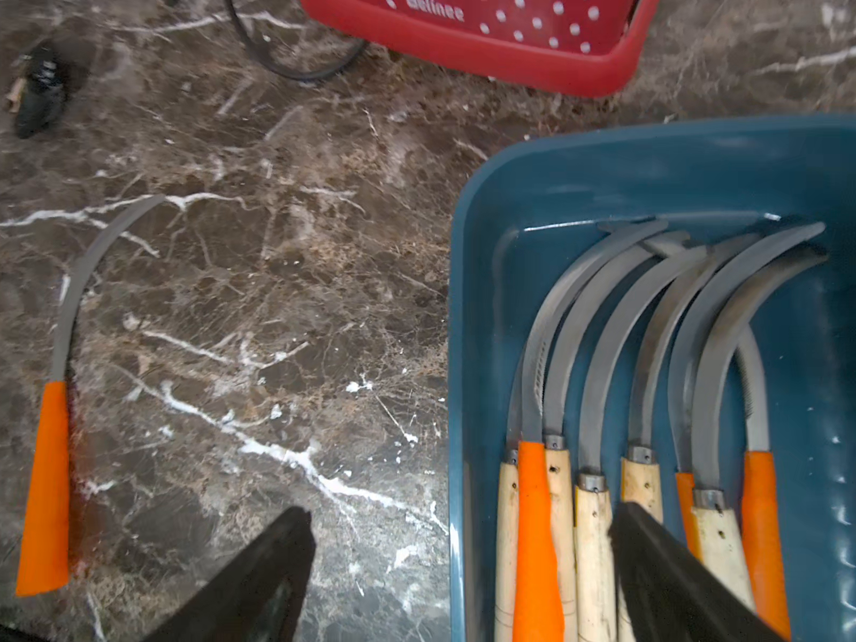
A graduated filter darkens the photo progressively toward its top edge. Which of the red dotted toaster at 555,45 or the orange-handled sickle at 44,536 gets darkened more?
the red dotted toaster

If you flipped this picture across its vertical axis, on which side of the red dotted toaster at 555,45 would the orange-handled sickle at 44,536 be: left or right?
right

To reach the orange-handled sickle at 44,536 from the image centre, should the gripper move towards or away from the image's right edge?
away from

